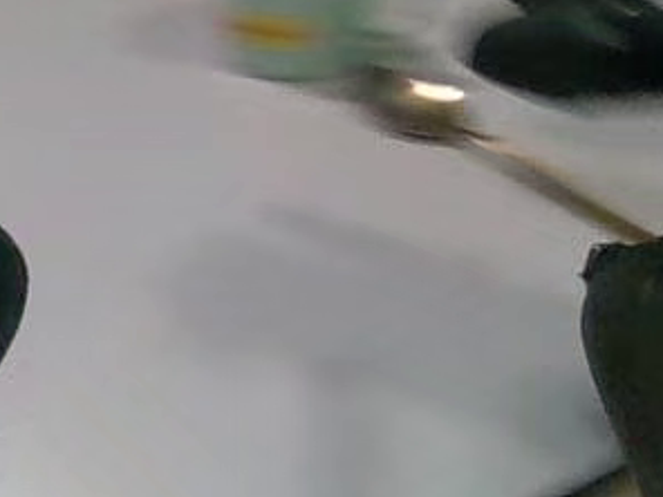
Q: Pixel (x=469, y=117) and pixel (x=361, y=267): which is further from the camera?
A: pixel (x=469, y=117)
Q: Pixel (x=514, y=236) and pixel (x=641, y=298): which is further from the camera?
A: pixel (x=514, y=236)
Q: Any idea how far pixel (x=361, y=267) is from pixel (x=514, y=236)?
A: 0.062m
